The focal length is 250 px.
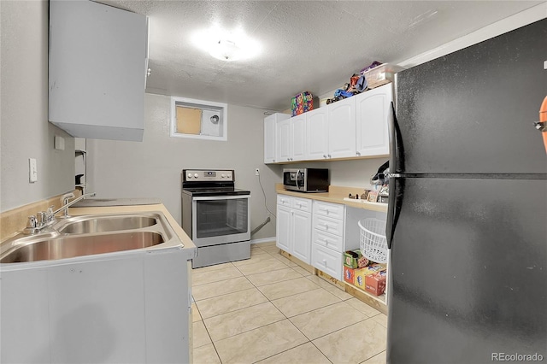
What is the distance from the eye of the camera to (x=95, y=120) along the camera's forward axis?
1.42 metres

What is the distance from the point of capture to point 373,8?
65.7 inches

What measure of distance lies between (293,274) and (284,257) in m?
0.62

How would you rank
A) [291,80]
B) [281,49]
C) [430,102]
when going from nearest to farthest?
[430,102] < [281,49] < [291,80]

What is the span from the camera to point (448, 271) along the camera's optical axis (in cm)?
98

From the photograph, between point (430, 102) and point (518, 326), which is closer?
point (518, 326)

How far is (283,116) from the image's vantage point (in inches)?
151

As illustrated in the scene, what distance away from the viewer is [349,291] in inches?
96.6

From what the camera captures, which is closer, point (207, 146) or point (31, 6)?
point (31, 6)

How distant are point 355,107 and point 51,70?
2318 mm

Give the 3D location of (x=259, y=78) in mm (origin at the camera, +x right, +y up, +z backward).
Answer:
(-163, 1200, -2871)

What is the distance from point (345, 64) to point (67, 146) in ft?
8.23

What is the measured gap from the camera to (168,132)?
139 inches

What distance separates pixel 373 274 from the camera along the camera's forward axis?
2213mm

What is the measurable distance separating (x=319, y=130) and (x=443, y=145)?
6.75ft

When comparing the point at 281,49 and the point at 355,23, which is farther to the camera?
the point at 281,49

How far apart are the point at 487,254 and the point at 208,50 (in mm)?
2394

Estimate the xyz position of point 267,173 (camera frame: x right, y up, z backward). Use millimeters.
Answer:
(-110, 155, -4281)

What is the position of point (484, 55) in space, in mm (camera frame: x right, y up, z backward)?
(743, 448, -876)

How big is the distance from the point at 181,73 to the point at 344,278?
109 inches

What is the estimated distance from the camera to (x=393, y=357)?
3.91 ft

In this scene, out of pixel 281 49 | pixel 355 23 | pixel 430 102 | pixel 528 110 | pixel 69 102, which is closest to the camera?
pixel 528 110

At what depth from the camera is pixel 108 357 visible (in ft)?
2.64
